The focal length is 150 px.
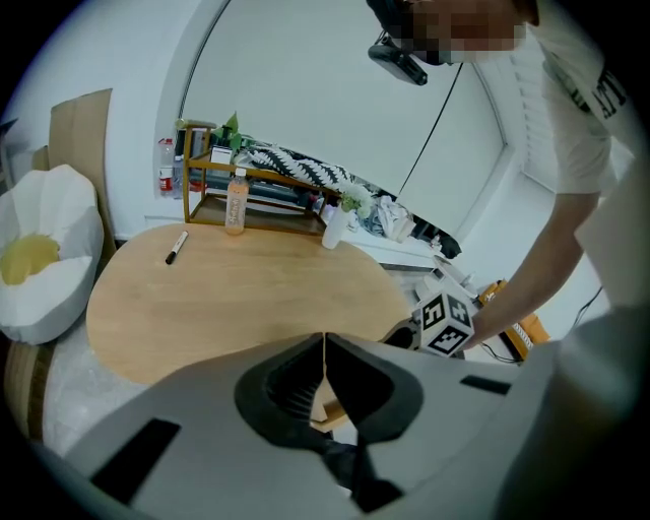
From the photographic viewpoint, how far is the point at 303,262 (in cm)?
52.2

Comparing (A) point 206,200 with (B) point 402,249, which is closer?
(A) point 206,200

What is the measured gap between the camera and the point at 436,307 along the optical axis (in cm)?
21.8

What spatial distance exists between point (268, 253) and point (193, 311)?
0.931 feet

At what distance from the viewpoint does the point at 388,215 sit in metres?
1.260

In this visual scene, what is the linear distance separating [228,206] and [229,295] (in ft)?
0.935

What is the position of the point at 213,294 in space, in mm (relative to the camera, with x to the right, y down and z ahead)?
(-255, 81, 306)

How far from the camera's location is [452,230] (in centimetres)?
210.0

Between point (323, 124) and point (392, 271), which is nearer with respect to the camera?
point (323, 124)

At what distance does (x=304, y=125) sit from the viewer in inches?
29.69

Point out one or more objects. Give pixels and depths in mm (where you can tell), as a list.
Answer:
- black marker (178, 247)
- desk (254, 305): 331 mm

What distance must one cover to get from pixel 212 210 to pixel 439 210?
2.315m

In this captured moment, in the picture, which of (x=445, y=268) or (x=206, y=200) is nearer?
(x=206, y=200)

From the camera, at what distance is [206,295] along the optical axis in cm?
29.5

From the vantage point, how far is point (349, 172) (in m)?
1.053

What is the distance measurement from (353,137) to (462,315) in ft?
3.806

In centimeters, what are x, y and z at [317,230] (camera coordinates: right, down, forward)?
(-3.8, -15.3, 79.7)

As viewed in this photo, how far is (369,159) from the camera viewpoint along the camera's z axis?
1.029 metres
